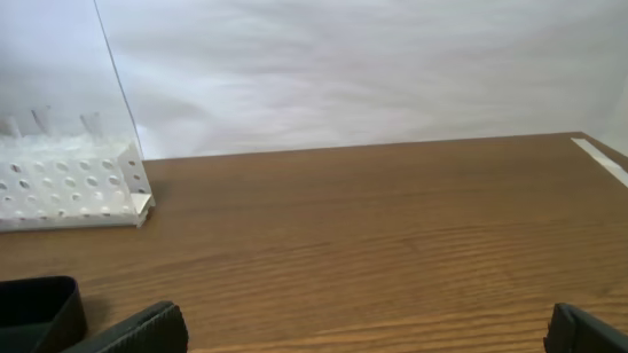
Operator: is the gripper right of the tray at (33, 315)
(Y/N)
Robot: Y
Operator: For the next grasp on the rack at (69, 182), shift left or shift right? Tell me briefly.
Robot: Left for the rack at (69, 182).
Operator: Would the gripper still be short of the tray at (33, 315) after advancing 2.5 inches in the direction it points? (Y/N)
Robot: Y
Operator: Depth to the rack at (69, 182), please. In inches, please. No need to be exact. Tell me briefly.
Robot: Maybe 16 inches.
